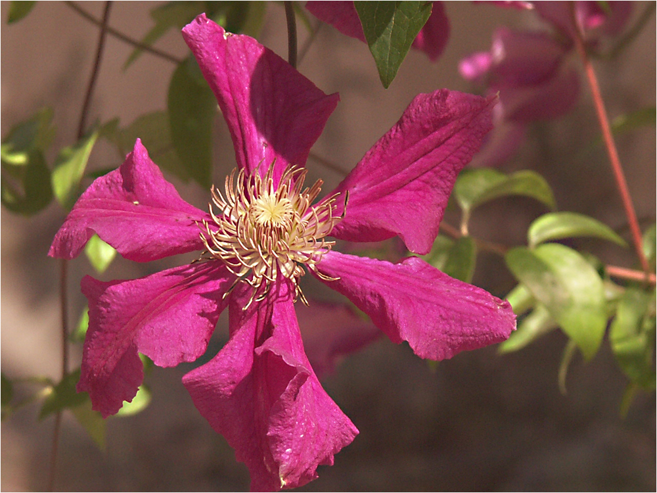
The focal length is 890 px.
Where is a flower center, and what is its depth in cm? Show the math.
Location: (269, 229)
Edge pixels: (201, 238), (340, 218)
Span in the image = sqrt((340 - 201)^2 + (238 - 218)^2) = 140 px
True span ≈ 3.4 cm
Distance from the camera = focal length * true span / span in the image = 890 * 3.4 / 140 = 21.6 cm
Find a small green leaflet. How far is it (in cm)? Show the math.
Location: (192, 121)
Edge pixels: (186, 60), (201, 185)
Span in the image = sqrt((201 - 186)^2 + (185 - 60)^2) = 126 px
True span ≈ 3.9 cm
Distance from the camera = focal length * true span / span in the image = 890 * 3.9 / 126 = 27.5 cm
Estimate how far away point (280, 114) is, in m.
0.216
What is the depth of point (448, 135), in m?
0.204
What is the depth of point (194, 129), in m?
0.276
